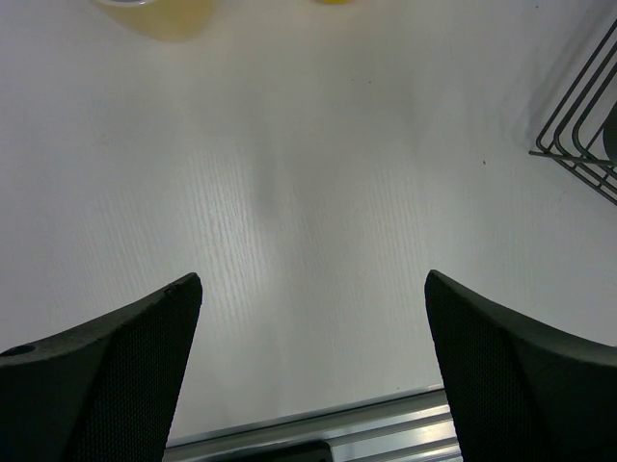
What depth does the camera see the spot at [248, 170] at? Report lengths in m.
About 0.313 meters
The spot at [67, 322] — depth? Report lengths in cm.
About 32.4 centimeters
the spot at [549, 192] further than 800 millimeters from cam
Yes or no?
No
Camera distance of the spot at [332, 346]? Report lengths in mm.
About 349 millimeters
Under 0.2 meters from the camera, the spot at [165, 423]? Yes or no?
Yes
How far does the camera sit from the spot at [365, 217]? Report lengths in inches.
About 12.9 inches
